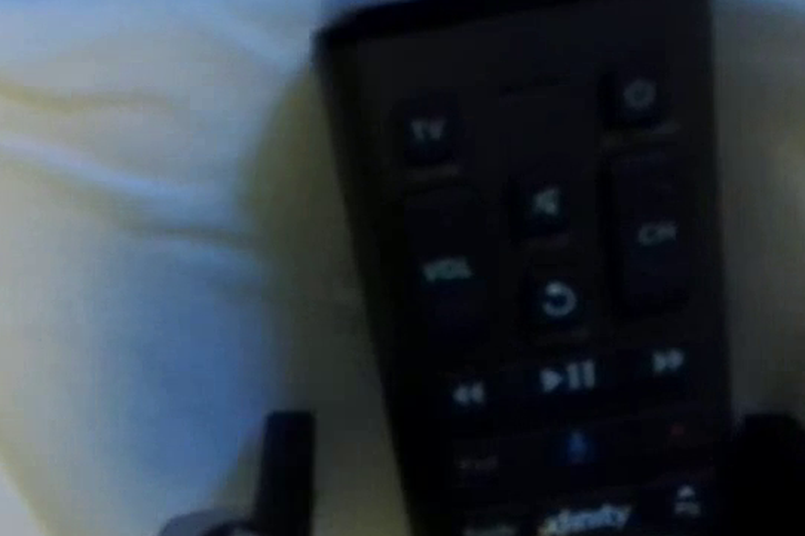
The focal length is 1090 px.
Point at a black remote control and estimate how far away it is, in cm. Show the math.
Pixel: (517, 94)
Endpoints: (376, 350), (724, 332)
Apparent size = sqrt((724 - 376)**2 + (350 - 332)**2) = 348 px
Actual size ~ 4.4 cm
Distance = focal length * actual size / apparent size = 1090 * 4.4 / 348 = 13.8 cm
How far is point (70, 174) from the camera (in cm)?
15.9
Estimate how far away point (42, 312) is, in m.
0.16
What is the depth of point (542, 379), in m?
0.14
